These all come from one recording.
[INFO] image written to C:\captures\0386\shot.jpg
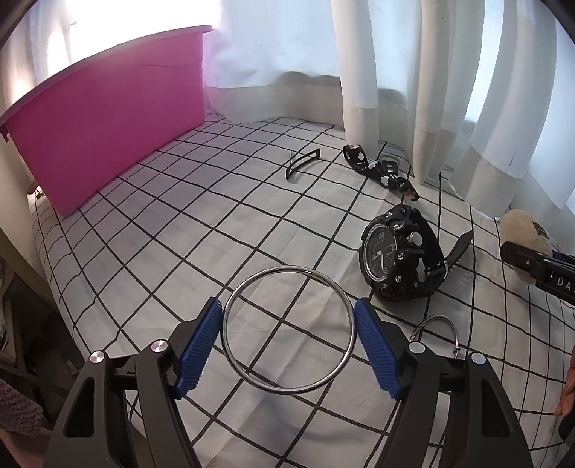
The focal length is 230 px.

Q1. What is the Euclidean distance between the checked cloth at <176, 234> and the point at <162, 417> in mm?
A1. That's roughly 174 millimeters.

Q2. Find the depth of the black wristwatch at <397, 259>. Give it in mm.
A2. Depth: 123 millimeters.

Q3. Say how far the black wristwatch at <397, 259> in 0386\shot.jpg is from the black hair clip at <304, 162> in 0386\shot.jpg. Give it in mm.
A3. My estimate is 180 millimeters.

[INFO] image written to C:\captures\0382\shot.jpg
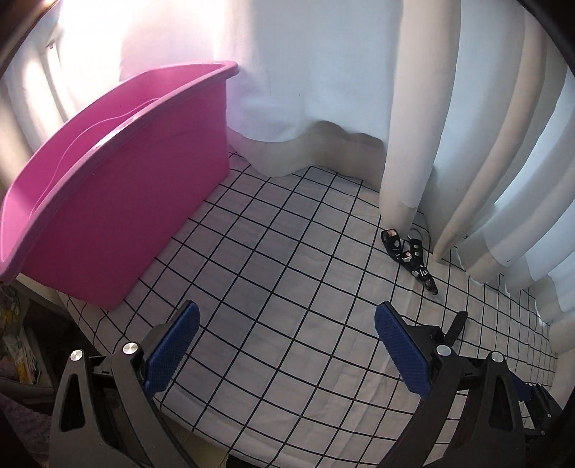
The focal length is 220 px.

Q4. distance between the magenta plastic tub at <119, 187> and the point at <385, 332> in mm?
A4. My estimate is 235 millimeters.

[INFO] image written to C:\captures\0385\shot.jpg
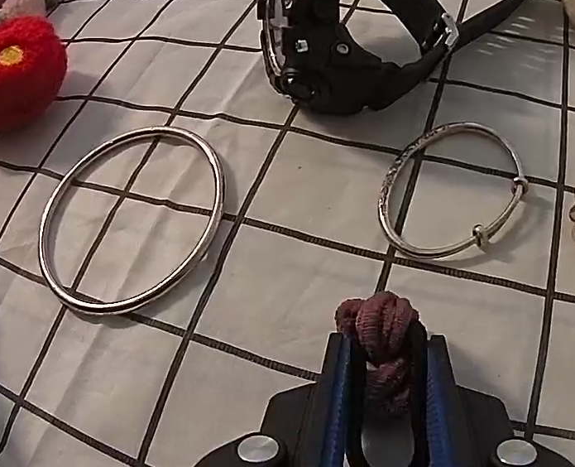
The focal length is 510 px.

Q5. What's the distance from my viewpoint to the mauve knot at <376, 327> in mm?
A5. Somewhere near 114 millimeters.

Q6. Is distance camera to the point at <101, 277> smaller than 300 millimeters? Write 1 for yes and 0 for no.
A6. 1

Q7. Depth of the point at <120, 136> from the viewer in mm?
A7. It's about 185 millimeters away.

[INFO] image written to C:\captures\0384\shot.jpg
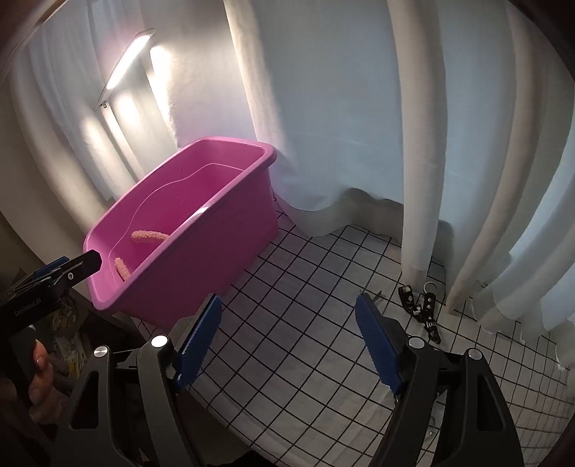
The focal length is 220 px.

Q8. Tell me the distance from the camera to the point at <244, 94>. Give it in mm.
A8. It's roughly 352 millimeters from the lens.

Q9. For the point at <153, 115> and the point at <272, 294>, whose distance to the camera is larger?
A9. Probably the point at <153, 115>.

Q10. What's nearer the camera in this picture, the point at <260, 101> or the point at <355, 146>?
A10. Should be the point at <260, 101>.

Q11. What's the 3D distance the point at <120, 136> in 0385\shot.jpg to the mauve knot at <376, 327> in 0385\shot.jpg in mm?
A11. 124 millimeters or so.

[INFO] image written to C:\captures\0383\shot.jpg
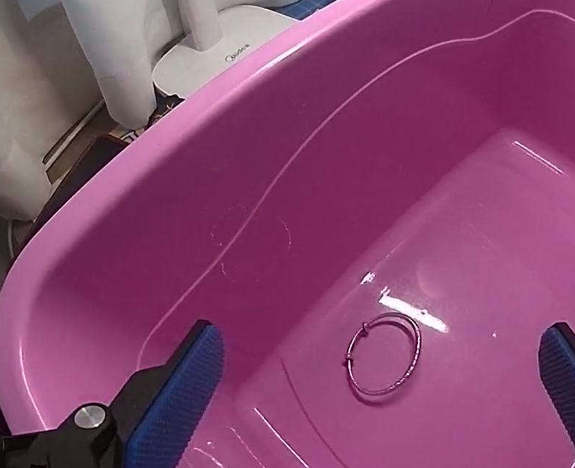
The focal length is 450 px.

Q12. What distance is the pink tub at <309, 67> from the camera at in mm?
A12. It's about 149 millimeters away.

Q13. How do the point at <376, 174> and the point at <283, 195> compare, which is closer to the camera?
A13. The point at <283, 195> sits closer.

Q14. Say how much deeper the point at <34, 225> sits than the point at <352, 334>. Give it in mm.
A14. 77 millimeters more distance.

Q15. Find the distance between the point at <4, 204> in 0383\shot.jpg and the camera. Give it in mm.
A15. It's 336 millimeters away.

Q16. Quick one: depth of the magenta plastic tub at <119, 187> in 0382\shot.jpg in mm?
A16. 157 millimeters from the camera.

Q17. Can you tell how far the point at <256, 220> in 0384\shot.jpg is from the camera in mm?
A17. I'd estimate 374 millimeters.

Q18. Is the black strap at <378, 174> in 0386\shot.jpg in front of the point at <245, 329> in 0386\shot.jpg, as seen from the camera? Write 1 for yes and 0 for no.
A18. 0

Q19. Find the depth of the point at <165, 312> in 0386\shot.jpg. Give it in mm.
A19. 143 millimeters or so.

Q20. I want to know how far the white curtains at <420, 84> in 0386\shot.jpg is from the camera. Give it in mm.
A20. It's 176 millimeters away.

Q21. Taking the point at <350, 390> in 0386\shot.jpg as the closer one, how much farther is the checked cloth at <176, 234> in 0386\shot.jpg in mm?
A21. My estimate is 81 millimeters.

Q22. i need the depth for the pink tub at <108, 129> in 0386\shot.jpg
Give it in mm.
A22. It's 213 millimeters away.

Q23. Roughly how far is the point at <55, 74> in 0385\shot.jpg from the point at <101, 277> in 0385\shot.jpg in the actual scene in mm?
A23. Somewhere around 95 millimeters.

